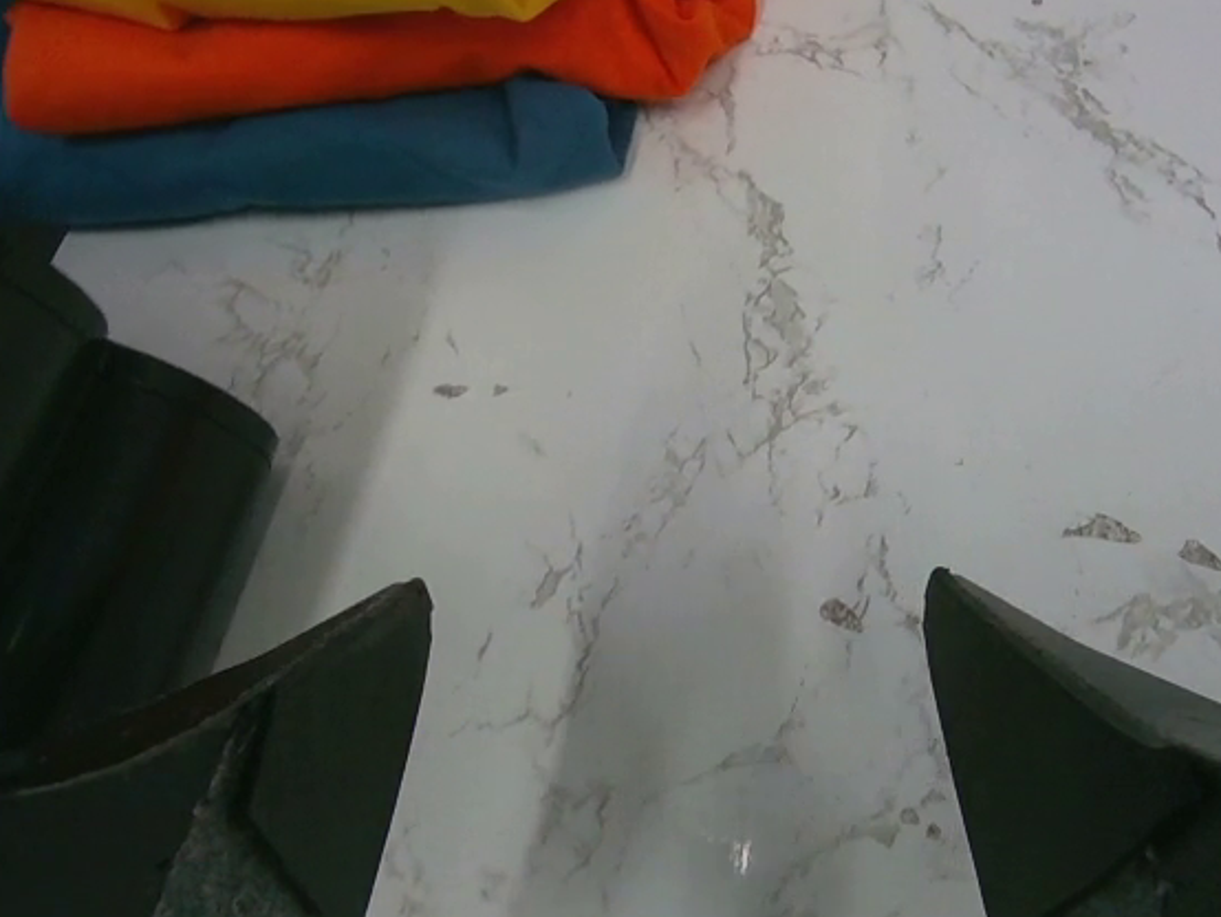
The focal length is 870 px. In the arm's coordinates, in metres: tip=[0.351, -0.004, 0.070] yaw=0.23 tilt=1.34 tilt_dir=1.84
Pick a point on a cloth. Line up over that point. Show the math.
Cloth: pixel (635, 29)
Where the gripper would land: (723, 681)
Offset right in the image ≈ -0.015 m
Offset up in the image ≈ 0.180 m
Image right, in the arm's axes = (cos(yaw), sin(yaw)) = (cos(0.23), sin(0.23)) = (0.974, 0.228)
Image up, in the arm's axes = (-sin(yaw), cos(yaw)) = (-0.228, 0.974)
Move = offset right × image right + offset up × image up = -0.015 × (0.974, 0.228) + 0.180 × (-0.228, 0.974) = (-0.056, 0.172) m
Target = tip + move = (0.351, -0.004) + (-0.056, 0.172) = (0.295, 0.168) m
Length of the move = √((-0.056)² + 0.172²) = 0.181 m
Lined up before moving (within 0.02 m)? 0.181 ≥ 0.02, so no
